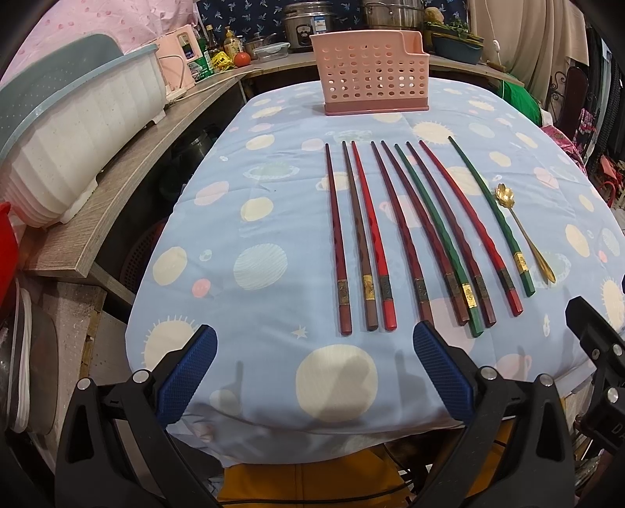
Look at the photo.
In this photo, of pixel (218, 276) and pixel (307, 68), the more distant one is pixel (307, 68).
The direct distance between pixel (139, 393) and pixel (415, 346) works out to 0.124 metres.
In camera coordinates, pixel (272, 330) has a depth of 0.163 metres.
The camera depth at pixel (139, 393) is 0.054 metres.
Pixel (415, 346) is at a depth of 0.110 metres.
A string stretched from pixel (307, 68) to pixel (272, 330) would measure 0.846 metres.
